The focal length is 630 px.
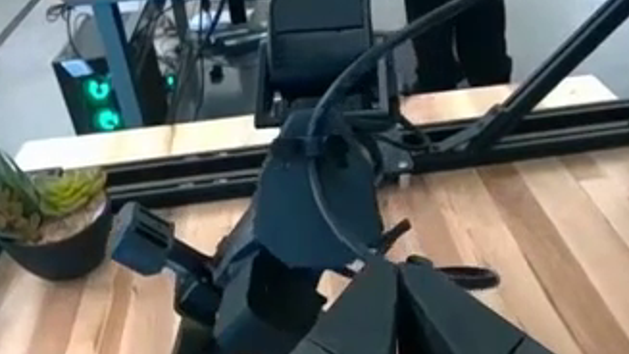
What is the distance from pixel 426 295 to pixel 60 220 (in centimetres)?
53.5

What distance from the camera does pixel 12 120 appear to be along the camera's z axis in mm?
2818

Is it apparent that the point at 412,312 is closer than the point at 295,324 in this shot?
Yes

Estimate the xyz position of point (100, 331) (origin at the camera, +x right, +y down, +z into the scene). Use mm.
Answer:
(-179, 130, 531)

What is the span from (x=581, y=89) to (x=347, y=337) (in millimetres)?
791

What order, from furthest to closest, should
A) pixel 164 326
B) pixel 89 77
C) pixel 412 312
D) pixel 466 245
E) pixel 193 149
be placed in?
pixel 89 77, pixel 193 149, pixel 466 245, pixel 164 326, pixel 412 312

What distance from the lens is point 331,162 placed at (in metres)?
0.30

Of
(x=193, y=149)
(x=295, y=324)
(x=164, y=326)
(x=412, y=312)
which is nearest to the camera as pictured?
(x=412, y=312)

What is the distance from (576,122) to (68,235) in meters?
0.55

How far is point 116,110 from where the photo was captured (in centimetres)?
198.7

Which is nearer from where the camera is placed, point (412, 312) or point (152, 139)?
point (412, 312)

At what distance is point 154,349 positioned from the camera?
0.51m

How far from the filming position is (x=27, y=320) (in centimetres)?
55.2

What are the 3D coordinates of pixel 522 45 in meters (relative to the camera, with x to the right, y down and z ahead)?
(0.945, -0.598, 2.789)

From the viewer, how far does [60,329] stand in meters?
0.54

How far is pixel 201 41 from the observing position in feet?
8.63

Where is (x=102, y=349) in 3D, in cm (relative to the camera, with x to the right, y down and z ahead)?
(-17.2, 14.0, 51.4)

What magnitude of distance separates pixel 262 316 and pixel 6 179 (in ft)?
1.17

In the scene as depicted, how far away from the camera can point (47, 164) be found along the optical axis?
2.500 feet

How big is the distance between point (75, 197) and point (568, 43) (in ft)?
1.64

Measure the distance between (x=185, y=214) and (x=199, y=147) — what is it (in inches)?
4.89

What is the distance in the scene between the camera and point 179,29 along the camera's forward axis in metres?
2.64

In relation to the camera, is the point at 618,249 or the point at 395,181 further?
the point at 395,181
